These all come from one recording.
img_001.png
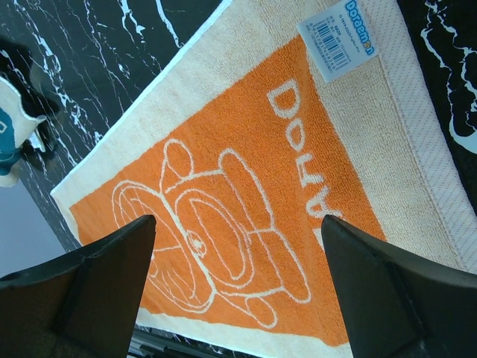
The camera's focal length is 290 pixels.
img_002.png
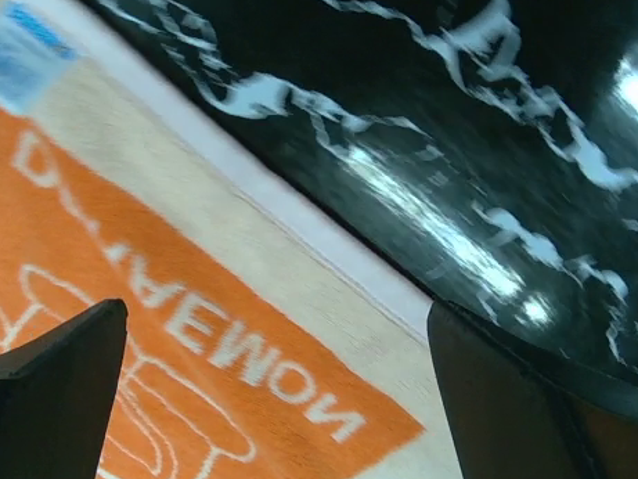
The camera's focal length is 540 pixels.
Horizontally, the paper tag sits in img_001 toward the right.
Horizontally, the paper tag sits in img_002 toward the left.
